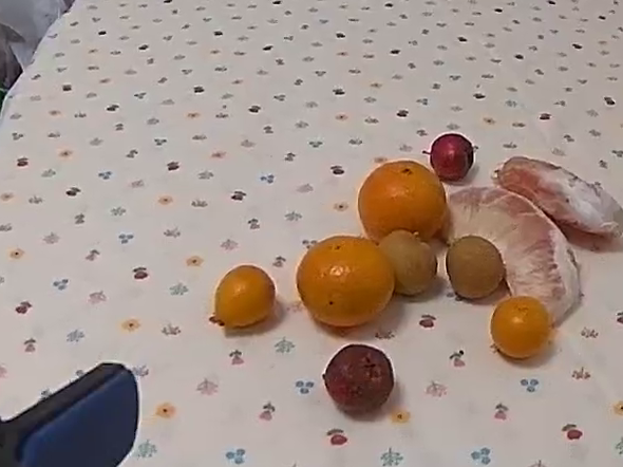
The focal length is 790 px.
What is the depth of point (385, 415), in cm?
28.7
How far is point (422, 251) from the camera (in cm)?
33.6
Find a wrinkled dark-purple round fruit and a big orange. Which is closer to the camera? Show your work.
Wrinkled dark-purple round fruit: pixel (358, 376), depth ≈ 27.9 cm
Big orange: pixel (346, 281), depth ≈ 30.9 cm
Depths: 27.9 < 30.9
Closer: wrinkled dark-purple round fruit
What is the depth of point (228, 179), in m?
0.404
